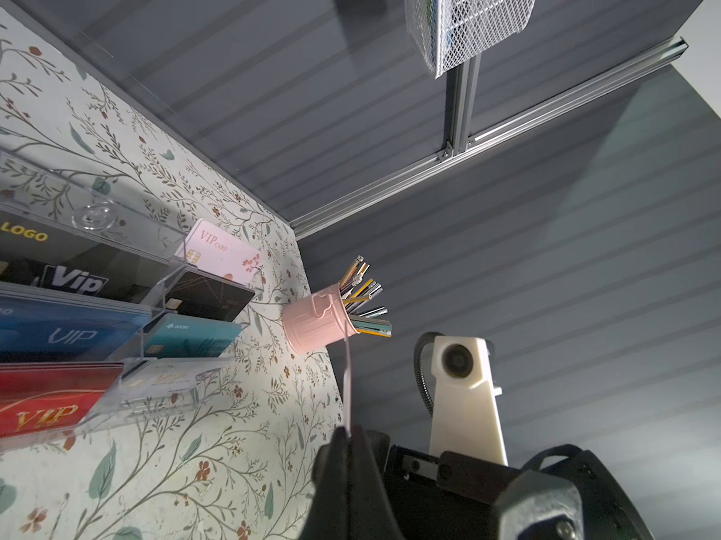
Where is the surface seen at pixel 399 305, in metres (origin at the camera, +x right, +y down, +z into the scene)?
(0.091, 0.079, 0.732)

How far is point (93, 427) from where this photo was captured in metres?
0.201

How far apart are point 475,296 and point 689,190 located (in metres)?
0.456

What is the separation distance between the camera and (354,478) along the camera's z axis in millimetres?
72

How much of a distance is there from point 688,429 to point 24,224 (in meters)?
0.901

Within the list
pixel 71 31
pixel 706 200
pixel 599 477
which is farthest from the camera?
pixel 706 200

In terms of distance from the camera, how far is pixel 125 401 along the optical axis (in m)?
0.225

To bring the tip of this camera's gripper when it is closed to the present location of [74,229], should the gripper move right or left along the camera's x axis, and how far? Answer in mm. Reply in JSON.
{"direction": "left", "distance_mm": 135}

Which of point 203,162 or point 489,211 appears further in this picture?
point 489,211

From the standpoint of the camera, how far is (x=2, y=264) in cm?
12.8

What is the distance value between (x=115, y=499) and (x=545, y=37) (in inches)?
31.54

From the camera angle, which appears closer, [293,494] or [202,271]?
[202,271]

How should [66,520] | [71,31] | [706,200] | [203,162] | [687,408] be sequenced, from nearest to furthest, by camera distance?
1. [66,520]
2. [71,31]
3. [203,162]
4. [687,408]
5. [706,200]

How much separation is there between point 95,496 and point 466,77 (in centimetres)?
67.3

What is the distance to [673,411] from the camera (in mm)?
578

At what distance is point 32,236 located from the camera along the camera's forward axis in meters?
0.130

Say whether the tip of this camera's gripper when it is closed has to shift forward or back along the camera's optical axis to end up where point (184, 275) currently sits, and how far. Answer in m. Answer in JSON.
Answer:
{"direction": "forward", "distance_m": 0.116}

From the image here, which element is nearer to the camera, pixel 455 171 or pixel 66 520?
pixel 66 520

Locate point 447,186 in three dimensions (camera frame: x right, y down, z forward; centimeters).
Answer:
(21.3, -19.2, 75.9)

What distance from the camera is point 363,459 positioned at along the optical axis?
0.254 feet

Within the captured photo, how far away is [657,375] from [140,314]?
2.688 ft

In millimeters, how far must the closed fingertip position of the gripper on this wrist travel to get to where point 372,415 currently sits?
661

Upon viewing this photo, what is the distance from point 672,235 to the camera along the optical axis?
0.632 meters

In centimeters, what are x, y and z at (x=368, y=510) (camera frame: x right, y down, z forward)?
(0.1, 4.7, 6.3)

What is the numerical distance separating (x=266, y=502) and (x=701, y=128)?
1.013 m

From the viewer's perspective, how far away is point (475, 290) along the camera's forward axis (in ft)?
2.290

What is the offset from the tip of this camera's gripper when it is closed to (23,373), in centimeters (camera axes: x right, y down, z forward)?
(-15.9, -0.4, 4.6)
